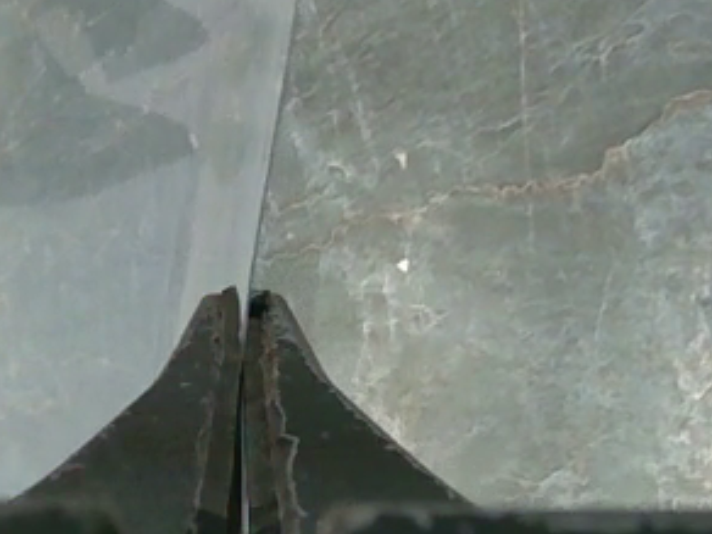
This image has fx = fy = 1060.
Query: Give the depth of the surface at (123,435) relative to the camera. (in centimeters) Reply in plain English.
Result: Along the camera's viewing axis, the surface at (123,435) is 9.3 centimeters out.
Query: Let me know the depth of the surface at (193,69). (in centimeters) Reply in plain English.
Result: Seen from the camera, the surface at (193,69) lies at a depth of 28.8 centimeters.
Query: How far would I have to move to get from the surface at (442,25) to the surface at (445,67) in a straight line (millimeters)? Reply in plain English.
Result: The vector from the surface at (442,25) to the surface at (445,67) has a length of 9 millimeters.
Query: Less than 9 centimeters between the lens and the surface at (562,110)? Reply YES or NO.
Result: NO
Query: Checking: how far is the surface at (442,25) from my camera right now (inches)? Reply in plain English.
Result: The camera sees the surface at (442,25) at a depth of 9.1 inches.
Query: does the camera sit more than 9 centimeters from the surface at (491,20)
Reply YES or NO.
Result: YES
